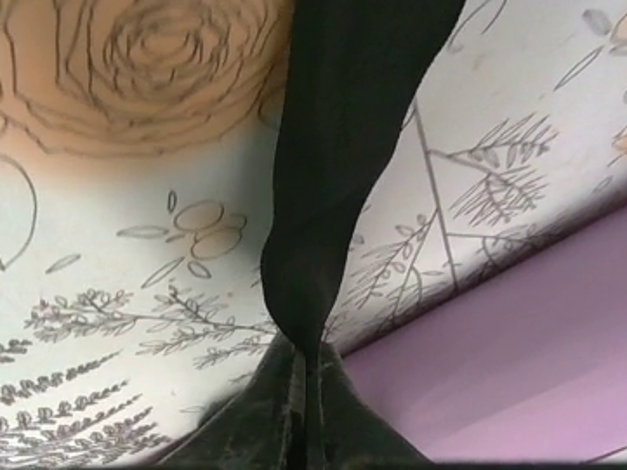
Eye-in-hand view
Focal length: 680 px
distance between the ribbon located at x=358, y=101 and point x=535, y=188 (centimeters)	7.4
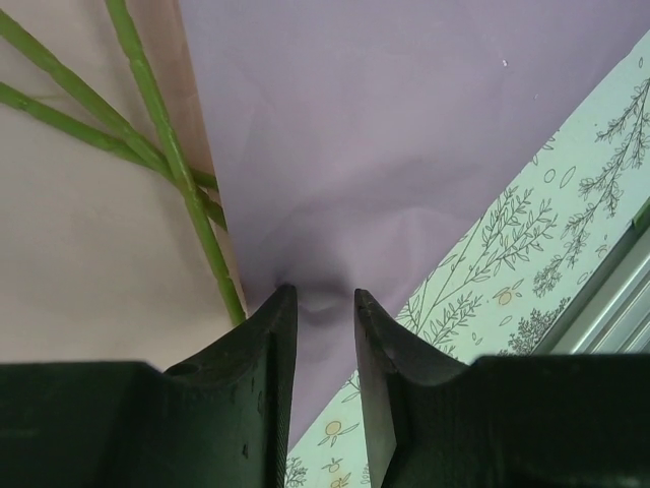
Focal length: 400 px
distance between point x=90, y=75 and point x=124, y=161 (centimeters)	2.5
